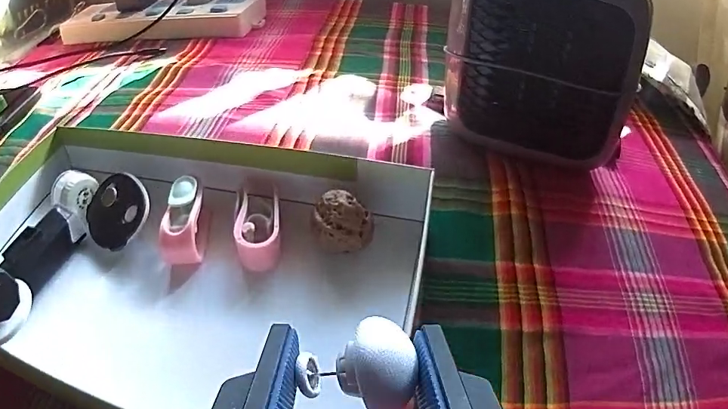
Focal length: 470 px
1. depth of the grey knob at pixel (378, 372)
Give it in cm.
about 10.4cm
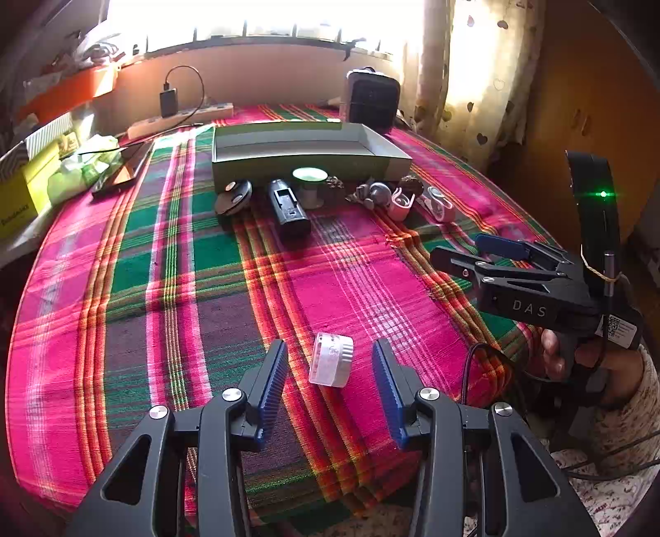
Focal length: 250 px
2. depth of the small white jar at pixel (331, 360)
Give it in cm.
about 11.6cm
